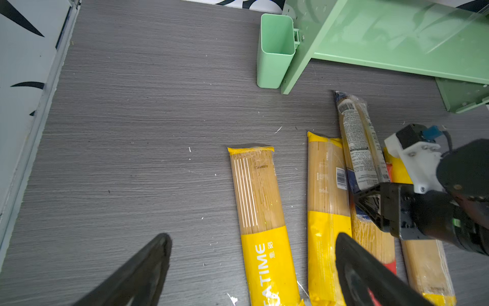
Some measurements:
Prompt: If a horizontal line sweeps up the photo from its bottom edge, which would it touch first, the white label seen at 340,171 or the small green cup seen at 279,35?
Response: The white label

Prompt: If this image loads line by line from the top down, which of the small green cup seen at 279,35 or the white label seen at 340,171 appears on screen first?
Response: The small green cup

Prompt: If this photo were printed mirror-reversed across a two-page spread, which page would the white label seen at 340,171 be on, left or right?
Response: Left

